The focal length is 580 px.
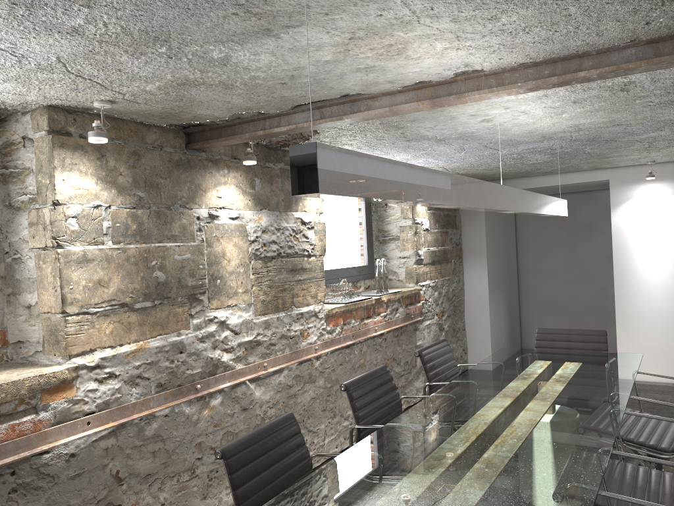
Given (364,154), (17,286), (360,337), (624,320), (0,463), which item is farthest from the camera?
(624,320)

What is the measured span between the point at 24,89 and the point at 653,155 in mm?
4915

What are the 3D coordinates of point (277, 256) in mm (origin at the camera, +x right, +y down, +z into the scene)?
(-375, 23, 3678)

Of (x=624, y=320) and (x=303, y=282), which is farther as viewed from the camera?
(x=624, y=320)

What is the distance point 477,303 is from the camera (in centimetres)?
666

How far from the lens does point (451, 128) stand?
3355 mm

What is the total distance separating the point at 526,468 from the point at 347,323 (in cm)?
246

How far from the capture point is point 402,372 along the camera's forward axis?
17.0 feet

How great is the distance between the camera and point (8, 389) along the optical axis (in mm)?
2179

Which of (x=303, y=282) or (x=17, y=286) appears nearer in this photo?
(x=17, y=286)

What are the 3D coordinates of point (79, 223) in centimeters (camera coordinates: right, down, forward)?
(-110, -12, 249)

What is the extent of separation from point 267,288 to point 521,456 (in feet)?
6.22

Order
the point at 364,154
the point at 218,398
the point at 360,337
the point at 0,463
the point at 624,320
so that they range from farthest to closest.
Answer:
1. the point at 624,320
2. the point at 360,337
3. the point at 218,398
4. the point at 0,463
5. the point at 364,154

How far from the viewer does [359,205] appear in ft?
17.9

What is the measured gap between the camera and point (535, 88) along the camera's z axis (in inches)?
86.4

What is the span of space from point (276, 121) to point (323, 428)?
2220 millimetres

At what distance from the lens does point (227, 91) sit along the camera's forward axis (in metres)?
2.34

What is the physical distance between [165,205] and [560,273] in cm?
591

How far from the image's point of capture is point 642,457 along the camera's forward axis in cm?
216

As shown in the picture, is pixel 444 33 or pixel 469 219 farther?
pixel 469 219

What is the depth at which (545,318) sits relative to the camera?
7.60 m

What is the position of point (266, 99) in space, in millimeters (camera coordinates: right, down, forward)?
(-302, -655, 2490)

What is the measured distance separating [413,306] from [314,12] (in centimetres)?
410
